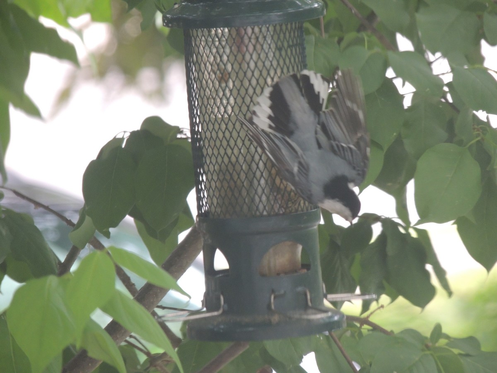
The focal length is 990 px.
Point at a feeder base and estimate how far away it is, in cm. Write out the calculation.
Location: (266, 325)
Edges: (186, 330), (345, 320)
Apparent size = √((345 - 186)² + (330 - 320)²) = 159 px
True size ≈ 13.5 cm
Depth = focal length · true size / apparent size = 990 · 13.5 / 159 = 84.1 cm
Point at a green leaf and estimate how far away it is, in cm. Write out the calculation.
Location: (109, 189)
Edges: (102, 233), (117, 147)
Apparent size = √((117 - 102)² + (233 - 147)²) = 87 px
True size ≈ 7.7 cm
Depth = focal length · true size / apparent size = 990 · 7.7 / 87 = 87.6 cm
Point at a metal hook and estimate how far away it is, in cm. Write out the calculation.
Location: (194, 316)
Edges: (162, 320), (223, 305)
Apparent size = √((223 - 162)² + (320 - 305)²) = 63 px
True size ≈ 5.5 cm
Depth = focal length · true size / apparent size = 990 · 5.5 / 63 = 86.4 cm
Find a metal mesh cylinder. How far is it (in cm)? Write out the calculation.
Location: (220, 108)
Edges: (236, 216), (238, 27)
Apparent size = √((238 - 236)² + (216 - 27)²) = 189 px
True size ≈ 17.4 cm
Depth = focal length · true size / apparent size = 990 · 17.4 / 189 = 91.1 cm
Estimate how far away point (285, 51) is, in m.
0.917
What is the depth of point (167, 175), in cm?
86.9
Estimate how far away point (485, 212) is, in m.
0.878
